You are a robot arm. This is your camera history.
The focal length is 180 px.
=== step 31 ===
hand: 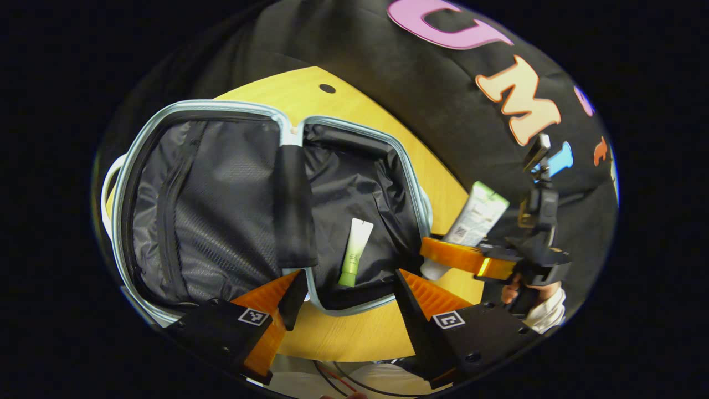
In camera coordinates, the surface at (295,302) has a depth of 10.5 cm.
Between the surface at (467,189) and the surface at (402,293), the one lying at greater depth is the surface at (467,189).
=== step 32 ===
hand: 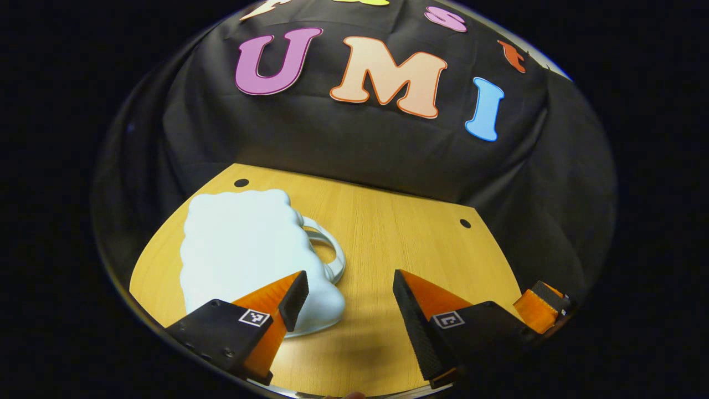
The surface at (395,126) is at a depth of 47.7 cm.
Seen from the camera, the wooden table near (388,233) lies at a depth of 47.3 cm.
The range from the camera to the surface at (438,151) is 51.8 cm.
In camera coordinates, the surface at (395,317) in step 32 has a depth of 26.5 cm.
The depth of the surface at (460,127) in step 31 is 46.5 cm.
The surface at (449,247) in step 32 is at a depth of 47.0 cm.
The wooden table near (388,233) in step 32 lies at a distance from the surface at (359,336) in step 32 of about 31.3 cm.
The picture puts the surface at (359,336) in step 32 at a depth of 22.2 cm.
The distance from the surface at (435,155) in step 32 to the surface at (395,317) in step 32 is 54.0 cm.
